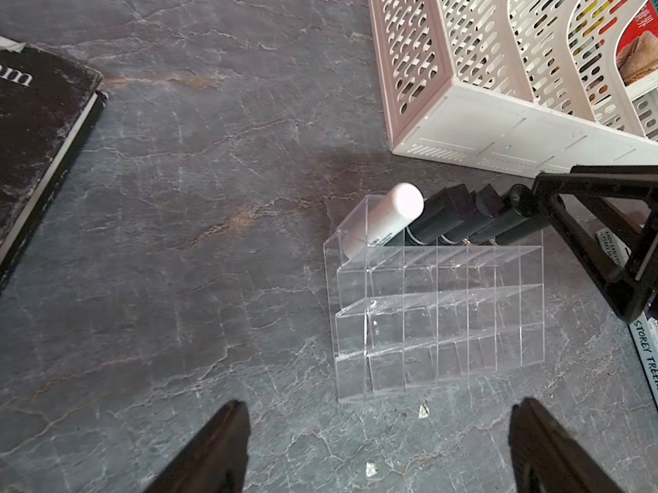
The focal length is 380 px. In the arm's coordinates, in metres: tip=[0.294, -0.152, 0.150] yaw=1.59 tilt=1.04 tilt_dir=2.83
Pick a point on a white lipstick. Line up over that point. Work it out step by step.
White lipstick: at (396, 214)
Where the gripper would land: (256, 418)
Error right in the image ≈ 0.038 m
Error up in the image ≈ 0.085 m
Image right, in the arm's axes = (cos(yaw), sin(yaw)) = (cos(1.59), sin(1.59)) = (-0.019, 1.000)
Image up, in the arm's axes = (-sin(yaw), cos(yaw)) = (-1.000, -0.019)
Move = error right × image right + error up × image up = 0.038 × (-0.019, 1.000) + 0.085 × (-1.000, -0.019) = (-0.086, 0.036) m
Goal = tip + move = (0.294, -0.152) + (-0.086, 0.036) = (0.208, -0.116) m
Length of the move = √((-0.086)² + 0.036²) = 0.093 m
Lined up already (within 0.02 m)? 0.093 ≥ 0.02, so no
